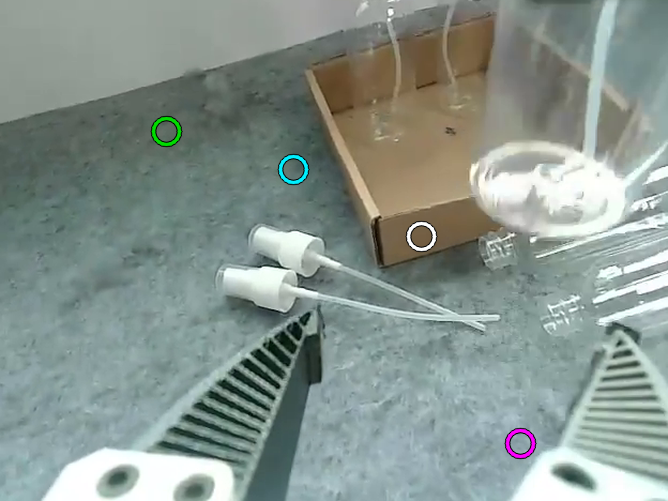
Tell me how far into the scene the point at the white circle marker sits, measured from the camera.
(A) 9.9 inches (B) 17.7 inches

A

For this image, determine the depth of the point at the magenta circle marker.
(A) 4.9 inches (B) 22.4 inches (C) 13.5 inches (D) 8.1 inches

D

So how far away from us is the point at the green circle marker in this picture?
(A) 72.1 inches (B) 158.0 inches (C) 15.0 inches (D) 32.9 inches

C

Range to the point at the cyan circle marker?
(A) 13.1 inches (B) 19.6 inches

A

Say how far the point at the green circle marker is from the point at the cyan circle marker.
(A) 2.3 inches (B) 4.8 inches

B

